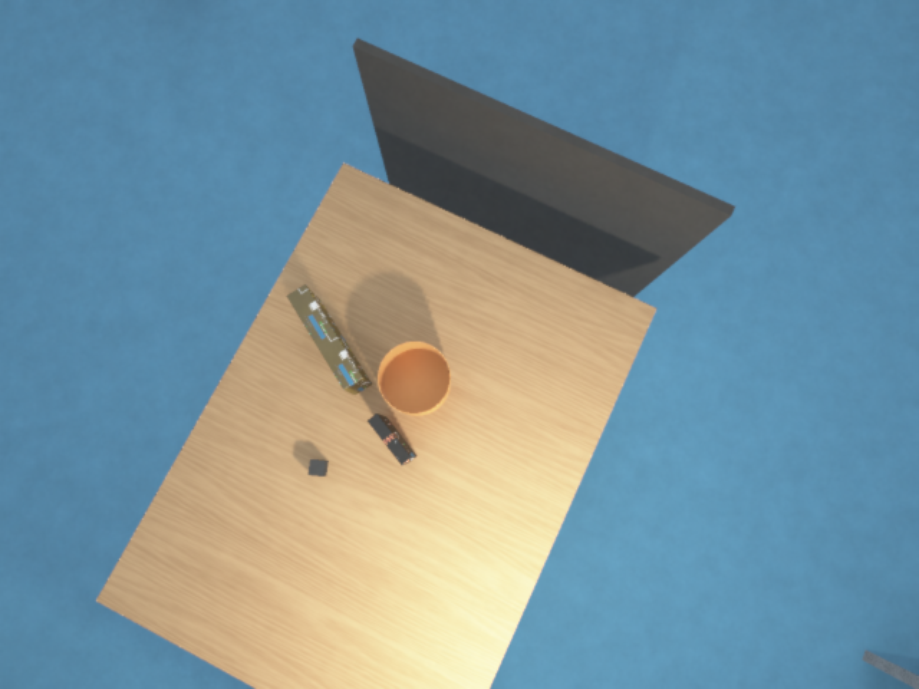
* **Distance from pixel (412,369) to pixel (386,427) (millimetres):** 192
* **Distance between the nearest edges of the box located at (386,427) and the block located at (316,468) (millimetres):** 123
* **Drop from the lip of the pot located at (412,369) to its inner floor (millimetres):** 72
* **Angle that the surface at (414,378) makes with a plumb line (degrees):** 90
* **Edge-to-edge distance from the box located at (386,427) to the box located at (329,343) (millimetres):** 72
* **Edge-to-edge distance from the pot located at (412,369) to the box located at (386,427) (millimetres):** 24
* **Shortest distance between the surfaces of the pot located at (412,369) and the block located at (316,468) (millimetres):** 167
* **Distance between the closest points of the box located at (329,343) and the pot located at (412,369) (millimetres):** 21
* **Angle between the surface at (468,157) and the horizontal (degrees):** 90
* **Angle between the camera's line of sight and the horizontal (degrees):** 80
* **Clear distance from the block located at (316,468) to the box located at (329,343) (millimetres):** 140
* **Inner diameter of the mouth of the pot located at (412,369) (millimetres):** 137
